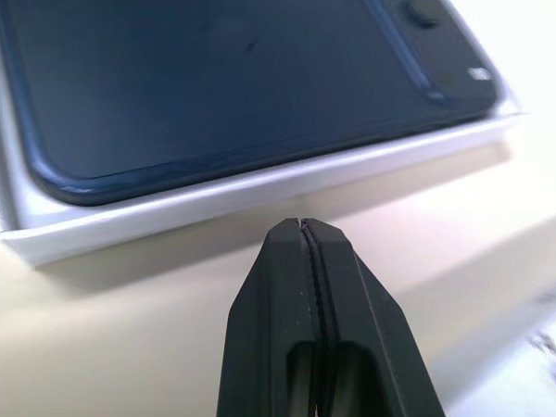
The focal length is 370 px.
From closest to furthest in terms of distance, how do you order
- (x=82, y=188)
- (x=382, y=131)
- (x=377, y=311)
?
(x=377, y=311) < (x=82, y=188) < (x=382, y=131)

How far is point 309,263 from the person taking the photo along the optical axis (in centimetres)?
7.3

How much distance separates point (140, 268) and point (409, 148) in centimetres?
10.3

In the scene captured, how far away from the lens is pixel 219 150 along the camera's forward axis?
3.83 inches

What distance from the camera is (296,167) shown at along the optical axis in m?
0.109

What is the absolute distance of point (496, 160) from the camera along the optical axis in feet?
0.595

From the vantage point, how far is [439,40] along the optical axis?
0.505ft

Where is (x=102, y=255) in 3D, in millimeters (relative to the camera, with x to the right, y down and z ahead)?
(-50, 13, 101)

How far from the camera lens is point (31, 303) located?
0.314 feet

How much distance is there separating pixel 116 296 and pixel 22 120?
0.169 feet

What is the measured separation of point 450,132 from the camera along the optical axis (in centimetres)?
14.7

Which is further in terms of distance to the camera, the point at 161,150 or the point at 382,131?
the point at 382,131

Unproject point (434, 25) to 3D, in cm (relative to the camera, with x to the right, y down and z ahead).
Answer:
(6.7, -7.8, 15.6)

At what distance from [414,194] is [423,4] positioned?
0.271 ft

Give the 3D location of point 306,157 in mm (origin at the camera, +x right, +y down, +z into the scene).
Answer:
(8, -16, 111)

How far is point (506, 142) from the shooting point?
187 mm

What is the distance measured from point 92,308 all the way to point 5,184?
3.9cm

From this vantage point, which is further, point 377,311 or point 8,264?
point 8,264

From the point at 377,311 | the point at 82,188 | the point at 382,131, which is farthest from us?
the point at 382,131

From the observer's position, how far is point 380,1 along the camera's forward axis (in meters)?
0.150

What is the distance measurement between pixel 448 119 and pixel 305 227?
3.57 inches

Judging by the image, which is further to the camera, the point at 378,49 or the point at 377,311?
the point at 378,49
